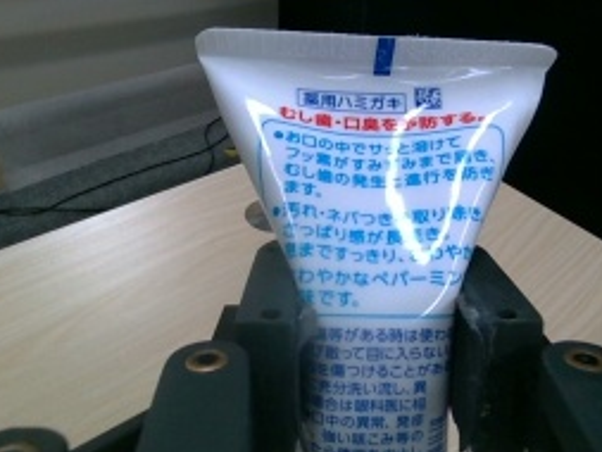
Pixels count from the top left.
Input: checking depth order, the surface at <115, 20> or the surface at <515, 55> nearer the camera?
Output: the surface at <515, 55>
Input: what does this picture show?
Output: A black gripper is holding a white toothpaste tube with Japanese text over a light wood tabletop.
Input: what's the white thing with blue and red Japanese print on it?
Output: It's a tube of toothpaste.
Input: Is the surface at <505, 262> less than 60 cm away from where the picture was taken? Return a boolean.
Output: true
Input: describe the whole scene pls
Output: A white tube covered in blue and red Japanese print is held between two black gripper jaws, with its flat crimped end at the top. Behind it is a light wood-grain table with a small round greyish thing partly hidden by the tube. Past the table there's a dark cable on a grey surface at the left and a black area at the upper right.
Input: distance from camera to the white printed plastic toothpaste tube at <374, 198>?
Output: 8.6 cm
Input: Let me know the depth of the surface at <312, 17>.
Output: 148.6 cm
